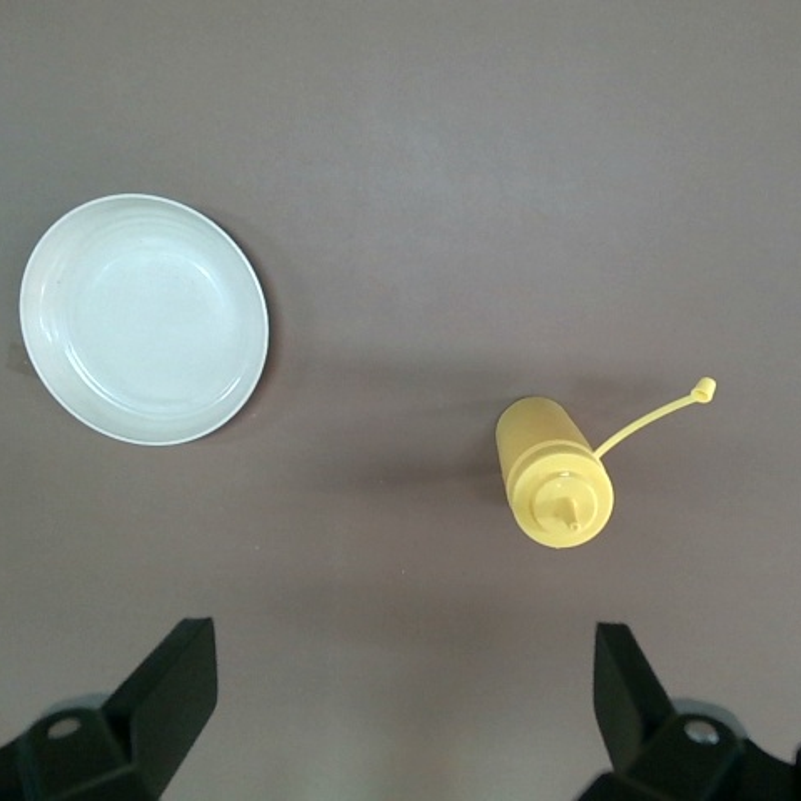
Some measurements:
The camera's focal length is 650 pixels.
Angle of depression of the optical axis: 77°
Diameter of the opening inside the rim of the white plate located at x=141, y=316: 186 mm
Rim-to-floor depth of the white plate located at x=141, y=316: 17 mm
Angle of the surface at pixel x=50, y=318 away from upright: 64°
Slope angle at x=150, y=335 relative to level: 1°
